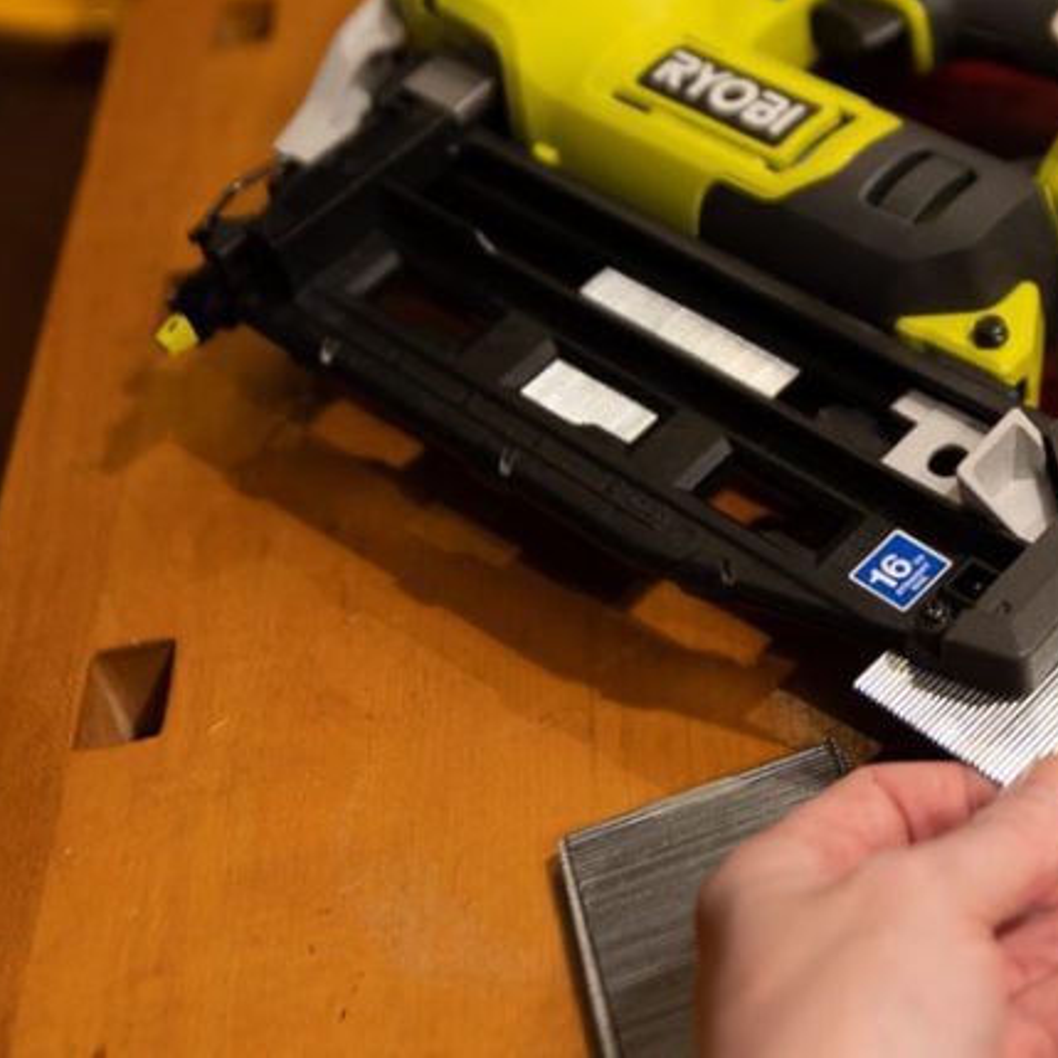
Estimate the distance between the camera and the ryobi logo located at (728,94). Answer in a sentence.
It's about 0.63 m away.

